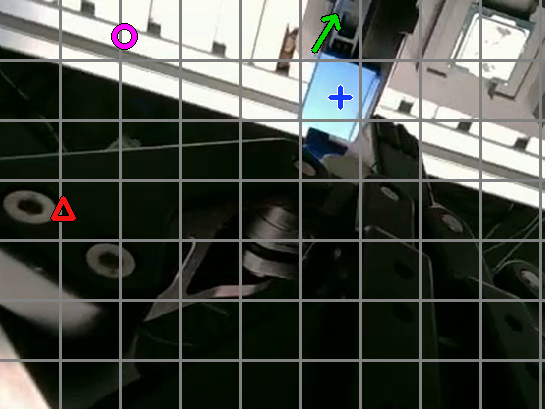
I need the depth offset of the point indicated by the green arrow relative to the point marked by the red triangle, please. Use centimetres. 9.8 cm
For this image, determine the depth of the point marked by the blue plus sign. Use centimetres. 18.4 cm
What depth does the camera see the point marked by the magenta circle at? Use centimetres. 35.1 cm
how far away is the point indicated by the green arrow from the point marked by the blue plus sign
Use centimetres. 2.5 cm
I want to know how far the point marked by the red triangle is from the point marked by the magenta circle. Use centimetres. 29.6 cm
